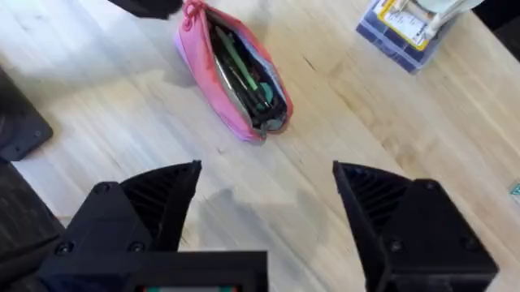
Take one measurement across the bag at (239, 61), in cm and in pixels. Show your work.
Physical size ≈ 11.2 cm
Edges: (198, 85), (264, 48)
Size in the image = √((264 - 198)² + (85 - 48)²) = 76 px
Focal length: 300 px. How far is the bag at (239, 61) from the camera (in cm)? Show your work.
Distance = focal length · physical size / size in the image = 300 · 11.2 / 76 = 44.2 cm
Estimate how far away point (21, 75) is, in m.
0.45
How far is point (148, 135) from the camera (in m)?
0.46
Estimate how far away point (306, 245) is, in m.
0.46
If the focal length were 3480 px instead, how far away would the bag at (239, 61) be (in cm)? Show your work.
Distance = focal length · physical size / size in the image = 3480 · 11.2 / 76 = 512.8 cm
